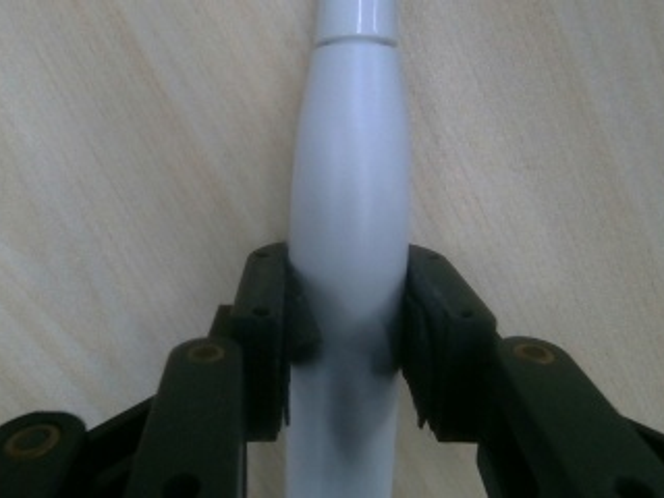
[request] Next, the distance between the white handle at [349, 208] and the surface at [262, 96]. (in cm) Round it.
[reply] I'd say 4 centimetres.
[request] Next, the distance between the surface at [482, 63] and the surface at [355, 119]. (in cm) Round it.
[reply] I'd say 4 centimetres.
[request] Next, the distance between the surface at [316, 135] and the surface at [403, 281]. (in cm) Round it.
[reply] I'd say 3 centimetres.
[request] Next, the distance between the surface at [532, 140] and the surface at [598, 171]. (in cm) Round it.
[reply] I'd say 2 centimetres.
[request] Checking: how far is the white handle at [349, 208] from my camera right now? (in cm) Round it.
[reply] I'd estimate 8 centimetres.
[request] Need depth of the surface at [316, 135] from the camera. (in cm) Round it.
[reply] The camera is 8 centimetres from the surface at [316, 135].
